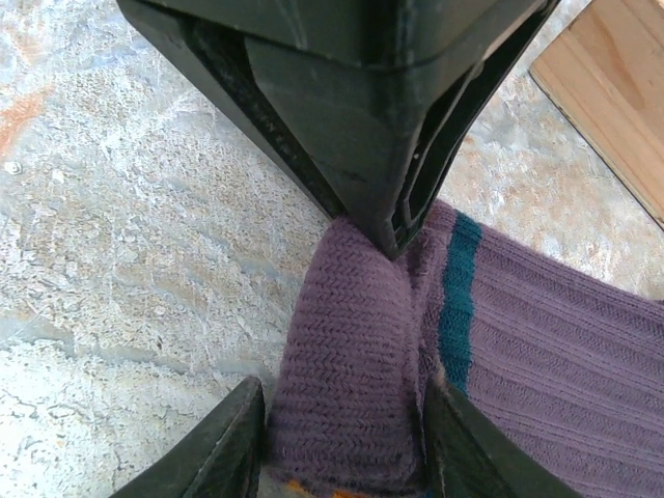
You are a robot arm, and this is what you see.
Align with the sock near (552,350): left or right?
With the gripper as reference, the sock near (552,350) sits to the right.
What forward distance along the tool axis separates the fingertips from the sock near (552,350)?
The forward distance from the fingertips along the gripper's pointing direction to the sock near (552,350) is 31 millimetres.
